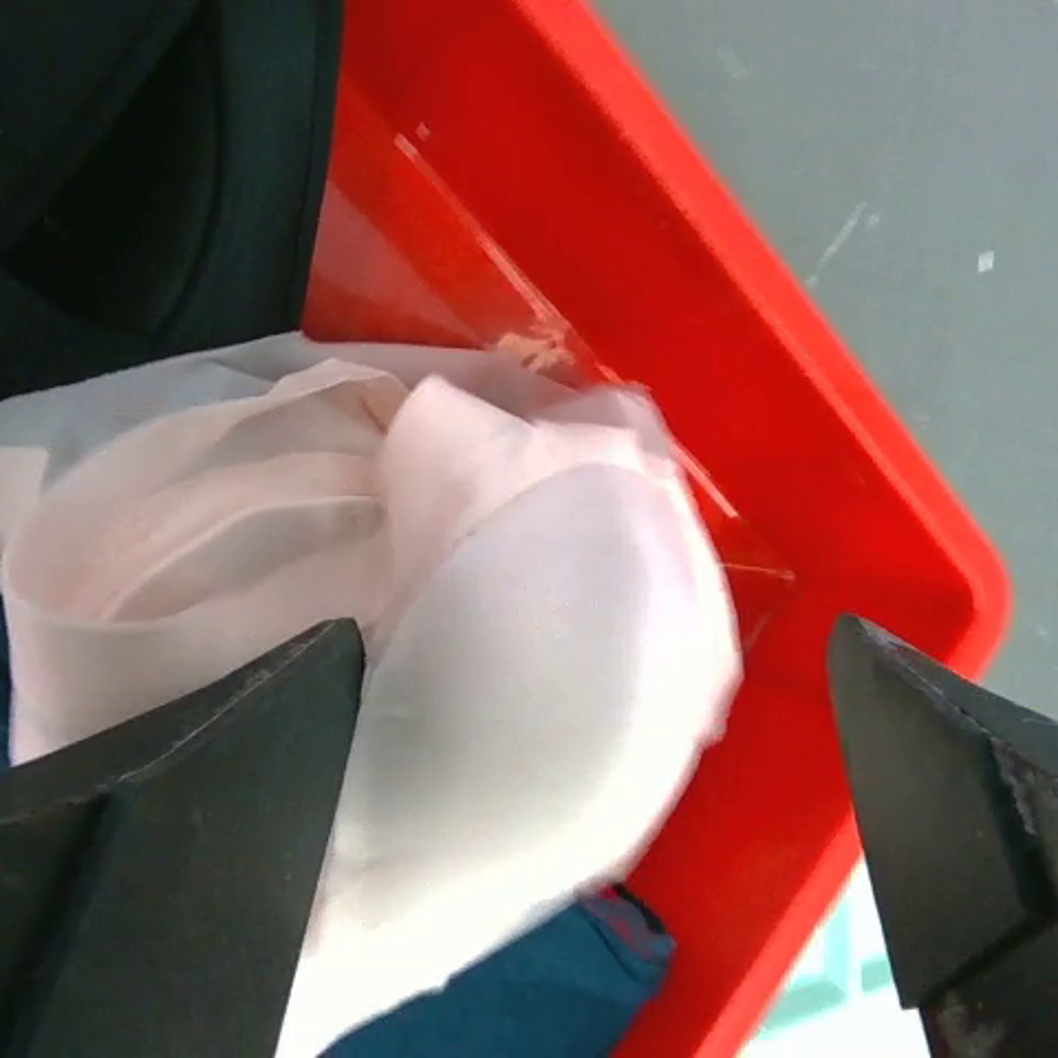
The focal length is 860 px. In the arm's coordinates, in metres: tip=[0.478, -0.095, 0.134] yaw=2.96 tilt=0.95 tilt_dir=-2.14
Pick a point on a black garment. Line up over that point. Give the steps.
Black garment: pixel (164, 133)
Where the gripper would land: (589, 641)
Gap right in the image ≈ -0.065 m
Gap up in the image ≈ 0.094 m
Image right, in the arm's axes = (cos(yaw), sin(yaw)) = (cos(2.96), sin(2.96)) = (-0.984, 0.181)
Image up, in the arm's axes = (-sin(yaw), cos(yaw)) = (-0.181, -0.984)
Move = gap right * image right + gap up * image up = -0.065 * (-0.984, 0.181) + 0.094 * (-0.181, -0.984) = (0.047, -0.104) m
Target = tip + move = (0.478, -0.095) + (0.047, -0.104) = (0.525, -0.199) m
Distance to move = sqrt(0.047^2 + (-0.104)^2) = 0.114 m
Lined up to begin with (within 0.02 m)? 0.114 >= 0.02, so no
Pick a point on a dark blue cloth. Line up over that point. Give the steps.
Dark blue cloth: pixel (560, 992)
Where the gripper would land: (589, 641)
Gap right in the image ≈ 0.022 m (measured in the arm's xy plane; from this camera angle, the point appears left of the landing spot)
Gap up in the image ≈ -0.099 m
Image right, in the arm's axes = (cos(yaw), sin(yaw)) = (cos(2.96), sin(2.96)) = (-0.984, 0.181)
Image up, in the arm's axes = (-sin(yaw), cos(yaw)) = (-0.181, -0.984)
Move = gap right * image right + gap up * image up = 0.022 * (-0.984, 0.181) + (-0.099) * (-0.181, -0.984) = (-0.004, 0.101) m
Target = tip + move = (0.478, -0.095) + (-0.004, 0.101) = (0.474, 0.006) m
Distance to move = sqrt((-0.004)^2 + 0.101^2) = 0.101 m
Lined up to begin with (within 0.02 m)? 0.101 >= 0.02, so no
